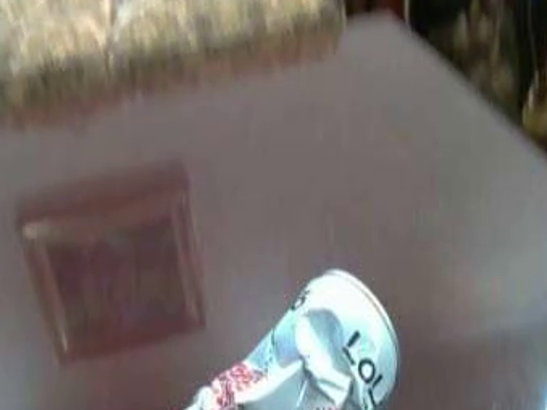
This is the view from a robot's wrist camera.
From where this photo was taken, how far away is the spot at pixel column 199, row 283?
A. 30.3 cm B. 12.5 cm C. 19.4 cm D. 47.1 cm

D

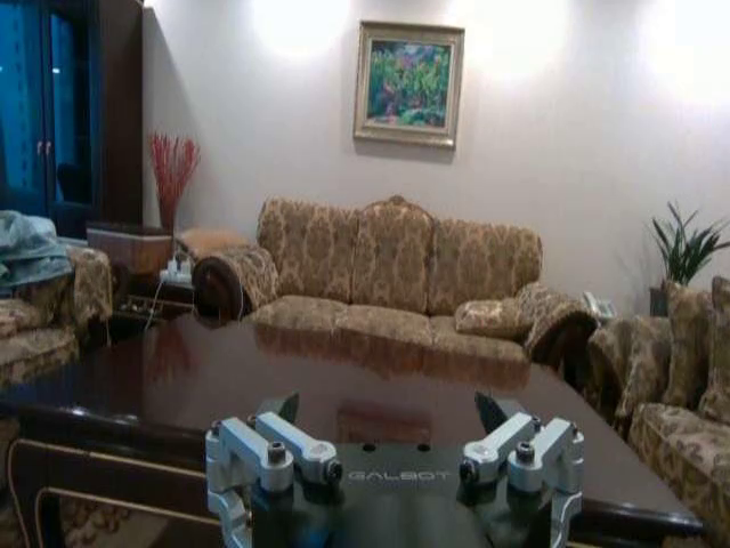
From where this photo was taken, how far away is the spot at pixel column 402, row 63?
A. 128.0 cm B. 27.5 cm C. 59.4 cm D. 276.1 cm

D

